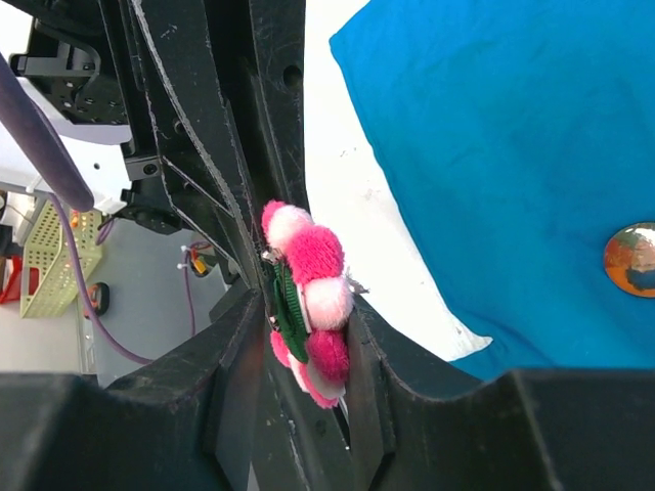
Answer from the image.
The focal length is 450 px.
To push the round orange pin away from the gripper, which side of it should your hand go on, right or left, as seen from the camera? left
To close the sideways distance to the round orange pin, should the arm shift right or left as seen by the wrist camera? right
